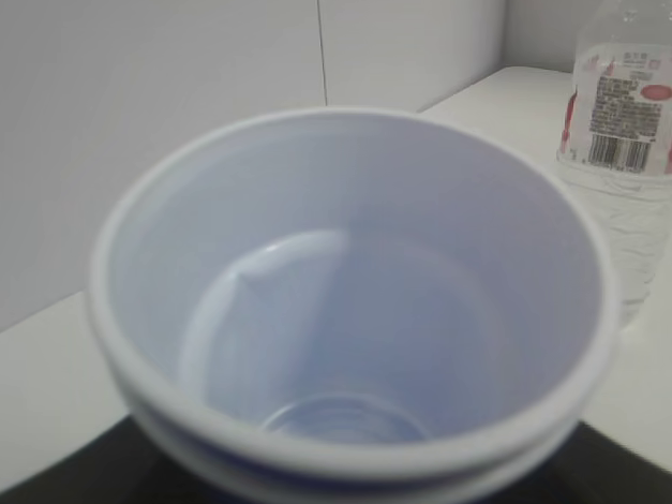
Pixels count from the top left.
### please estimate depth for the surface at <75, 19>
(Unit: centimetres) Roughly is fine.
31 centimetres

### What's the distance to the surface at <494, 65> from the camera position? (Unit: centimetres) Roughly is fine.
73 centimetres

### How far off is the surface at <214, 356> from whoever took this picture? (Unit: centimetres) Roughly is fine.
10 centimetres

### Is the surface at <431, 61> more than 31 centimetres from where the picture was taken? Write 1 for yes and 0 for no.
1

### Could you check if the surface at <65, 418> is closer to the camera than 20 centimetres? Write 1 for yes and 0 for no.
0

